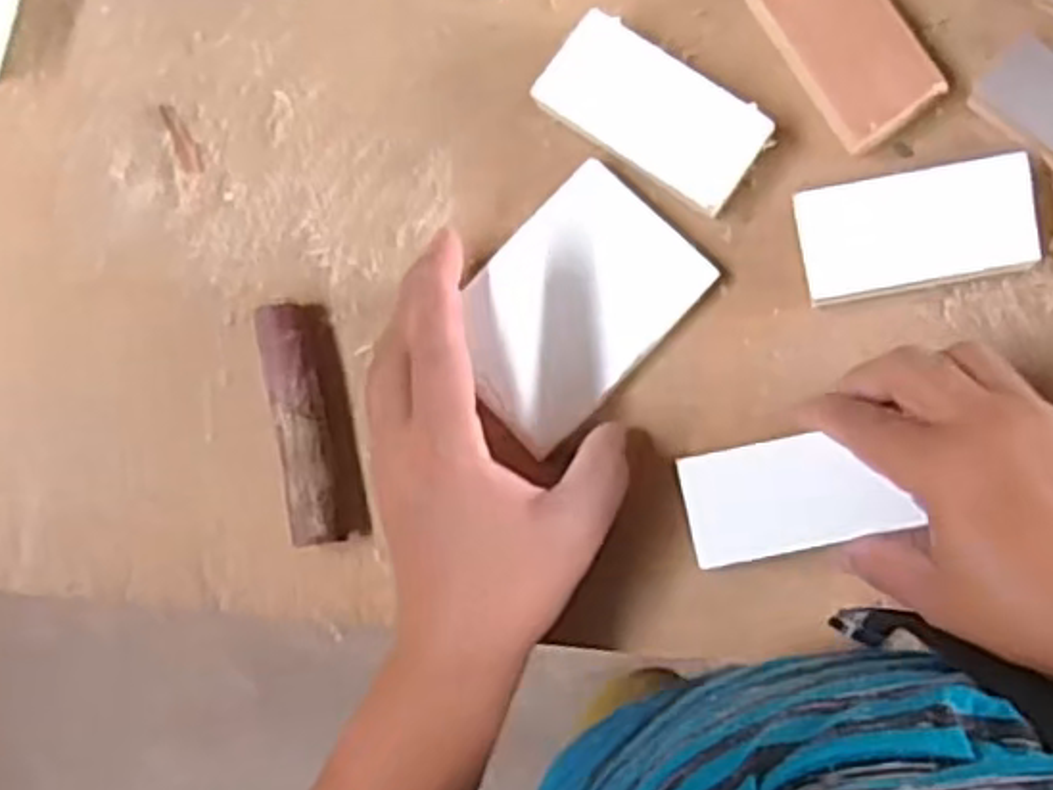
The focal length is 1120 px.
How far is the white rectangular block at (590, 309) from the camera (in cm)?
44.9
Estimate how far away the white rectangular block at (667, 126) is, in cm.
45.6
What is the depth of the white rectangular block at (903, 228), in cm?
44.5
